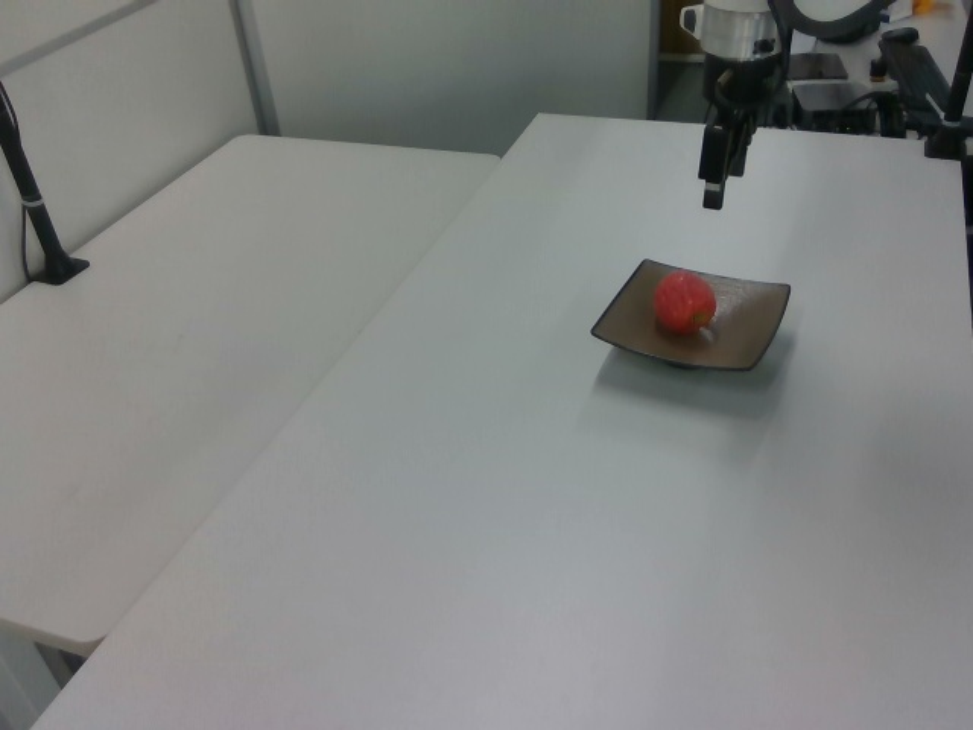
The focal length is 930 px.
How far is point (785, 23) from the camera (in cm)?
95.8
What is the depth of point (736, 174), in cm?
112.7
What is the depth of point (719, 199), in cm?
105.4
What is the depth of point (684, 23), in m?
1.037
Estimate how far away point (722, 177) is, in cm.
101.5
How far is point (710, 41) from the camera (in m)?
0.973
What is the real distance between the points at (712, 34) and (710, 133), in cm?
10.0
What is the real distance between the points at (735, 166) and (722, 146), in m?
0.135
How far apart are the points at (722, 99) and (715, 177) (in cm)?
8.2
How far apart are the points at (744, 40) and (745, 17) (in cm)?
2.3
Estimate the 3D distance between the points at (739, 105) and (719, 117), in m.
0.025
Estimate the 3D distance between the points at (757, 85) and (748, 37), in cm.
5.9
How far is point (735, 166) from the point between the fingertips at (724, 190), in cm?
4.5
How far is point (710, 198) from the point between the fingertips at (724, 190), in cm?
5.9
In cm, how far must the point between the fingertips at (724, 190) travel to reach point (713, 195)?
6.1
